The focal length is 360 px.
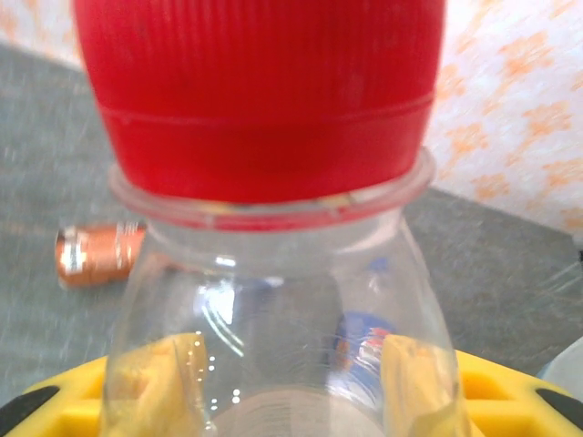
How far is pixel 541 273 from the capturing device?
0.504 meters

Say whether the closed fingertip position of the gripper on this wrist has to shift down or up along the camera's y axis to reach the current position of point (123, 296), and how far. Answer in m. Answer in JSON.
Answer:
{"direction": "down", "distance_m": 0.051}

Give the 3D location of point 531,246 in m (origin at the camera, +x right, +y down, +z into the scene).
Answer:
(0.358, 0.047, 0.535)

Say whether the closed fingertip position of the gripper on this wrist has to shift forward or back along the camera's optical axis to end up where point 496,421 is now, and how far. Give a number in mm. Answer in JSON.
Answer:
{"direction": "back", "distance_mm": 36}

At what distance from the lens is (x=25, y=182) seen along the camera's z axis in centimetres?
44.6

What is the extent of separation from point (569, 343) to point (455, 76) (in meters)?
0.365

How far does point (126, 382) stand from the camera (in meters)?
0.072

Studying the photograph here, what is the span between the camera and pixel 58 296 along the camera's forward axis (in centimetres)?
36.6

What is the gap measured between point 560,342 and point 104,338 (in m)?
0.528

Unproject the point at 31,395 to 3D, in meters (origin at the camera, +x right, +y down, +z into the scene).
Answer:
(-0.046, 0.032, 0.062)

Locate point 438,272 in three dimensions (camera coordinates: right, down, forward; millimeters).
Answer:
(191, 76, 473)

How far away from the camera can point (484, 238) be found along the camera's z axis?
528mm

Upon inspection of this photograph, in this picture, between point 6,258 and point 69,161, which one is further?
point 69,161

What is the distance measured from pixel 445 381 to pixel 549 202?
1.942 feet

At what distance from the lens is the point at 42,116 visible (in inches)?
20.58

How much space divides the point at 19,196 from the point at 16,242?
7.1 centimetres

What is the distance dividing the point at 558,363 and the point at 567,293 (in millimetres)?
358

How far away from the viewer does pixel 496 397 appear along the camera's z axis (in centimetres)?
6.7

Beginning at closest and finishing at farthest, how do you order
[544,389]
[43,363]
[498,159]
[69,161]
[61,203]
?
[544,389]
[43,363]
[61,203]
[69,161]
[498,159]

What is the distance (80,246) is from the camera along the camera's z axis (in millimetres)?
337

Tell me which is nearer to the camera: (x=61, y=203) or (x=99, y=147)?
(x=61, y=203)

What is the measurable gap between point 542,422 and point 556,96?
19.89 inches

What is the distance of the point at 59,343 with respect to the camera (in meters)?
0.339

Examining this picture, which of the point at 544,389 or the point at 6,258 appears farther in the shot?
the point at 6,258

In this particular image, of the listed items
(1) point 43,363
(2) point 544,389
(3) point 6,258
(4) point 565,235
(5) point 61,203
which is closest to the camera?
(2) point 544,389

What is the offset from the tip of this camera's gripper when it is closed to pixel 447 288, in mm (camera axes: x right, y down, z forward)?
(198, 59, 367)

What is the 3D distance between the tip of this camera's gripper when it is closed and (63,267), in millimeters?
320
